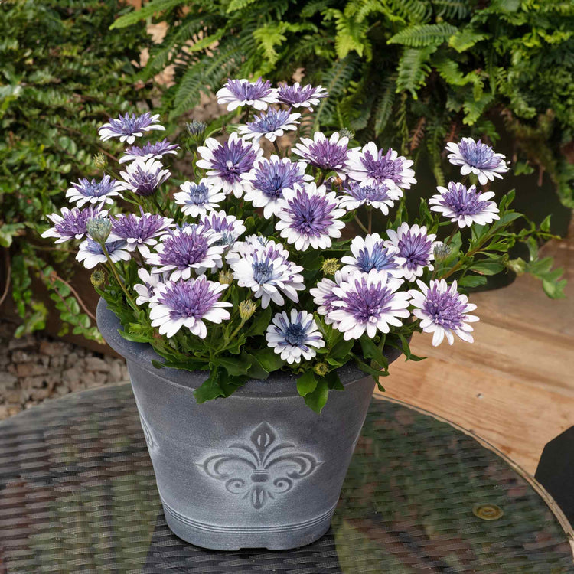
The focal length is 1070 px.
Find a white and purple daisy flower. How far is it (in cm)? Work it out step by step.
Position in the image: (368, 304)
Edge pixels: (328, 316), (408, 293)
Size in the image = sqrt((408 - 328)**2 + (316 - 293)**2) = 83 px
True size ~ 5.4 cm
Distance = focal length * true size / size in the image = 1070 * 5.4 / 83 = 69.6 cm
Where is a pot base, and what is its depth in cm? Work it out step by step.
Position in the image: (246, 533)
Edge pixels: (171, 529), (322, 534)
Size in the image = sqrt((322 - 171)**2 + (534 - 529)**2) = 151 px
True size ~ 12.1 cm
Distance = focal length * true size / size in the image = 1070 * 12.1 / 151 = 85.7 cm
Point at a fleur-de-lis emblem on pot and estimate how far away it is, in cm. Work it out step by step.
Position in the image: (260, 467)
Edge pixels: (203, 470), (318, 462)
Size in the image = sqrt((318 - 203)**2 + (470 - 462)**2) = 115 px
True size ~ 8.8 cm
Distance = focal length * true size / size in the image = 1070 * 8.8 / 115 = 81.9 cm
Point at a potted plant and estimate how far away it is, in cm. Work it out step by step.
Position in the image: (273, 301)
Edge pixels: (174, 530), (346, 132)
Size in the image = sqrt((346 - 174)**2 + (530 - 132)**2) = 434 px
True size ~ 31.5 cm
Distance = focal length * true size / size in the image = 1070 * 31.5 / 434 = 77.7 cm
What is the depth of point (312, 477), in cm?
83.0
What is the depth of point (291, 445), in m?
0.802
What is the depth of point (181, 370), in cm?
76.0
